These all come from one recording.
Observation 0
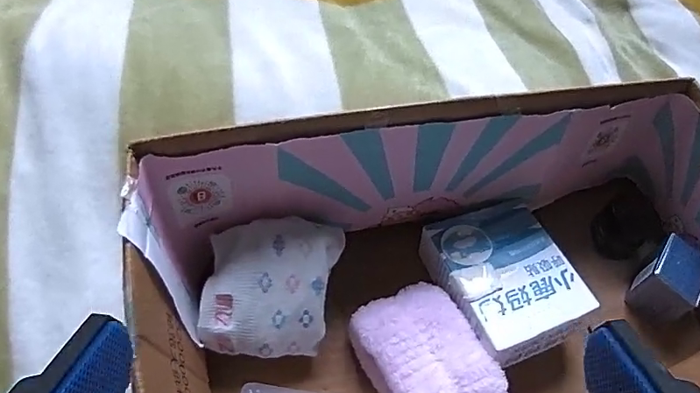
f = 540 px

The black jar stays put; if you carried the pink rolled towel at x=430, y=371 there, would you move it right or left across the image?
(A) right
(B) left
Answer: (A)
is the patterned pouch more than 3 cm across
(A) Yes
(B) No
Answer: (A)
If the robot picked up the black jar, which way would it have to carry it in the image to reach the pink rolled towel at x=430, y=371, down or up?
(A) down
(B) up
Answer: (A)
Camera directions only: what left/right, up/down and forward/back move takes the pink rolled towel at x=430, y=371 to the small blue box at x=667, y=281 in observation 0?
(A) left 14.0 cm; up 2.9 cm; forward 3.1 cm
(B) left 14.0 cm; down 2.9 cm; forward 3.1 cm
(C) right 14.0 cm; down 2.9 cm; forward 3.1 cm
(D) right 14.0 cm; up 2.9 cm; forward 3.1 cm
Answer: (D)
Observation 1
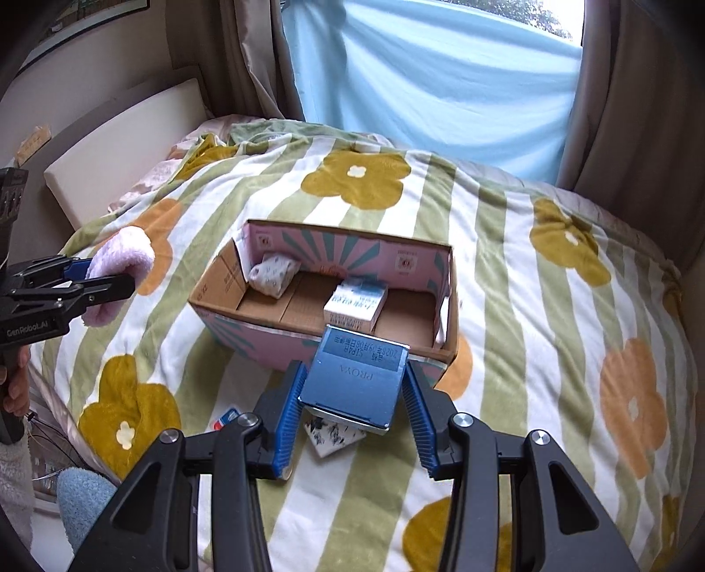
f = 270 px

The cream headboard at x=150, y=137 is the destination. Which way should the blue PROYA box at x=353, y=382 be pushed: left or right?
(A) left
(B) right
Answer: (A)
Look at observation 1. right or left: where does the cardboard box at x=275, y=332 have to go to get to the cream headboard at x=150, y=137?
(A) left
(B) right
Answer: (A)
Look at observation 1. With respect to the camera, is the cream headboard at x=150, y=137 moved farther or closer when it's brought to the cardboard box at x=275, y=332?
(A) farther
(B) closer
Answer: (B)
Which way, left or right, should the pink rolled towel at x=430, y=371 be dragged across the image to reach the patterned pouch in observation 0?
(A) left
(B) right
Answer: (A)
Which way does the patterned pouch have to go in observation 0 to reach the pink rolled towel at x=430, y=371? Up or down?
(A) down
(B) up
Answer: (A)
